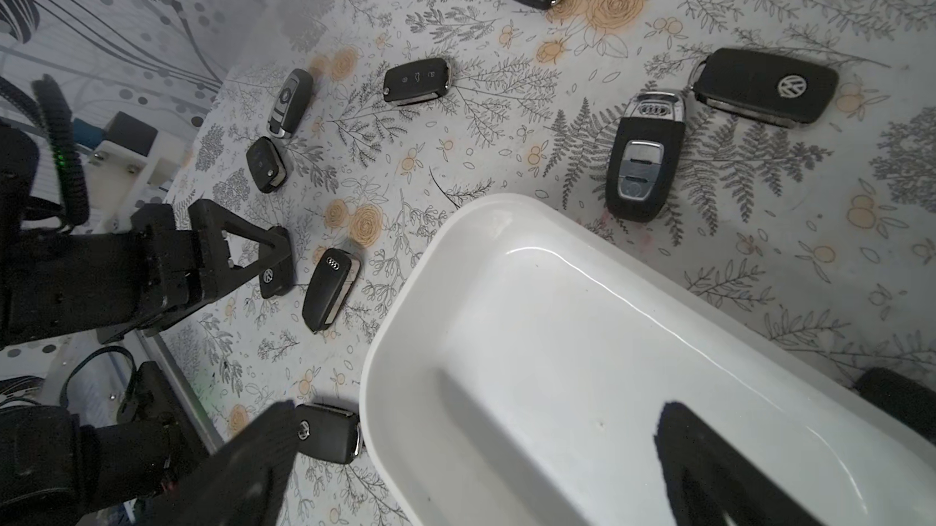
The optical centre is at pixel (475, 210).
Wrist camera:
(1) How many centimetres is the flip key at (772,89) from the camera along each axis? The axes are x right, y forward, z up; give signed x, y, z.
Solution: [16.5, 20.8, 6.3]
(2) If the camera's axes are x right, y forward, z up, what are the coordinates of the black fob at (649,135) relative to the camera, in centimetres?
Solution: [10.8, 23.2, 4.4]
